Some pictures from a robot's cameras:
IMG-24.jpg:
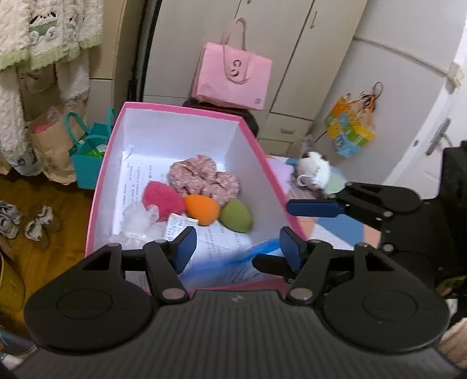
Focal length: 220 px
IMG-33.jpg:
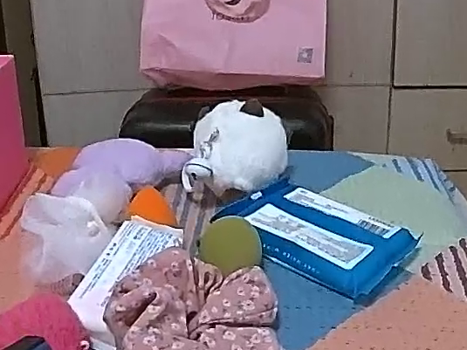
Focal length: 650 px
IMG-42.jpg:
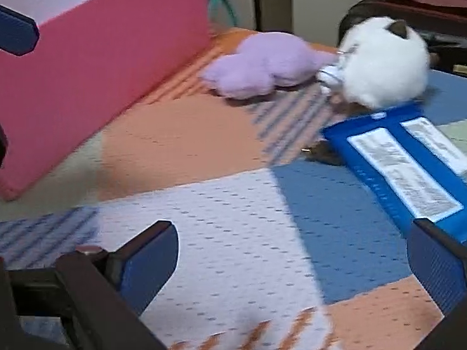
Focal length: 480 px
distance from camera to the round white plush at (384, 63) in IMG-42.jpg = 14.0 inches.
